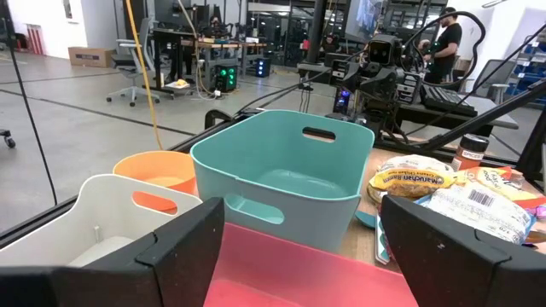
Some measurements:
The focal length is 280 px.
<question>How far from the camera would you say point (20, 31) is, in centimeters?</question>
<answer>about 537.0 centimeters</answer>
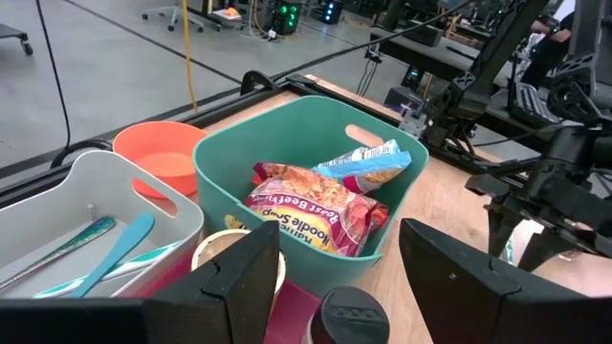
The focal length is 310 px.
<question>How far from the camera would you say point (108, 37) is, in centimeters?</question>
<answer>about 283.3 centimeters</answer>
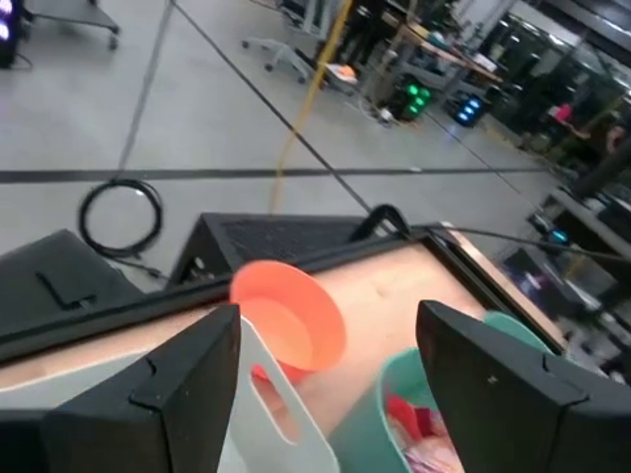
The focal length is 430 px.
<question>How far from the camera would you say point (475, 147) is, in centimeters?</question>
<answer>about 534.2 centimeters</answer>
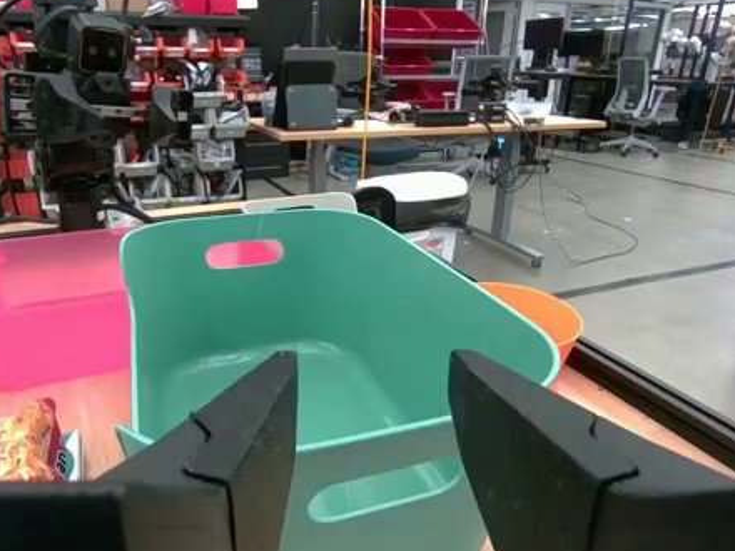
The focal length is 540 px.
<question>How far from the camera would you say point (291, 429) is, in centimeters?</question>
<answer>about 9.1 centimeters</answer>
